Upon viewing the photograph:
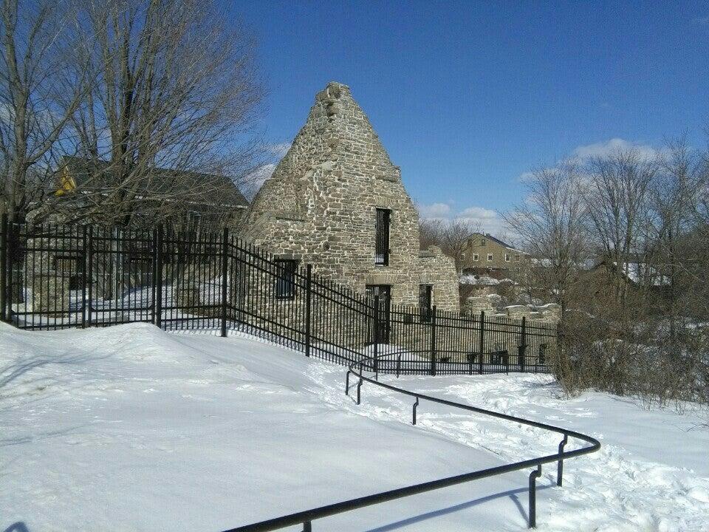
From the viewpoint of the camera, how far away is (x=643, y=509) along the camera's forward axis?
4.62 meters

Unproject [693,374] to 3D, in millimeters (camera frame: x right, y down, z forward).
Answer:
(7252, 2317, 11383)

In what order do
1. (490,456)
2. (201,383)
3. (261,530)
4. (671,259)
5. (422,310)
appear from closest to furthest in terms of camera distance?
(261,530) < (490,456) < (201,383) < (422,310) < (671,259)

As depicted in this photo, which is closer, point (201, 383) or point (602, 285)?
point (201, 383)

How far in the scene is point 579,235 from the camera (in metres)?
31.8

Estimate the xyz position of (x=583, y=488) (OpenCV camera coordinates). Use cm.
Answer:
(215, 208, 499)

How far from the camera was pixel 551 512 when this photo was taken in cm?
416

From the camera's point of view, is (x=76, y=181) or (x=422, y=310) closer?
(x=76, y=181)

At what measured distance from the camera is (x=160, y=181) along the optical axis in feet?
58.8

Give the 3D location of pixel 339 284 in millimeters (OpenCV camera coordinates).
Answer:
(-518, 619, 18172)

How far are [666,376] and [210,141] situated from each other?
14.9 metres

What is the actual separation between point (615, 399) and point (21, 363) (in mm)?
9702

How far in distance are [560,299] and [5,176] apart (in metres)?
24.6

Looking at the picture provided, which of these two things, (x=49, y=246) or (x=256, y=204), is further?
(x=256, y=204)

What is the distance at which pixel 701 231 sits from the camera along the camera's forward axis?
21359mm

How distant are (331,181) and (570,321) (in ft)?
30.9

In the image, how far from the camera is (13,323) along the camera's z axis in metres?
9.43

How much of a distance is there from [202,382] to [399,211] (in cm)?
1460

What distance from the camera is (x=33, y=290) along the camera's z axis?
9.63 meters

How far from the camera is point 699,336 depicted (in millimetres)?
12086

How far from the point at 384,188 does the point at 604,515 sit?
1664 cm

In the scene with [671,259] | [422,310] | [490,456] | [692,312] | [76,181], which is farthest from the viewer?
[671,259]

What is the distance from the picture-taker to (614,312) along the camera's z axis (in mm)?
12781
